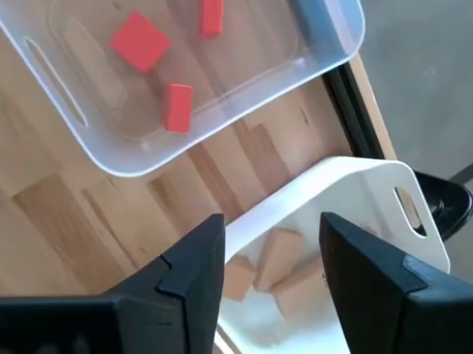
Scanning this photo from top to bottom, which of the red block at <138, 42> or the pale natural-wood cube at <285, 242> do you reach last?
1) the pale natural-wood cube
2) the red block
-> 1
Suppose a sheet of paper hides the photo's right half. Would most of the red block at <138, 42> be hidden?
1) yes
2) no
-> 2
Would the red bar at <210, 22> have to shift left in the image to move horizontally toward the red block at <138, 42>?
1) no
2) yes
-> 2
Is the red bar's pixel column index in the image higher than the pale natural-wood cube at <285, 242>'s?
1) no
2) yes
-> 1
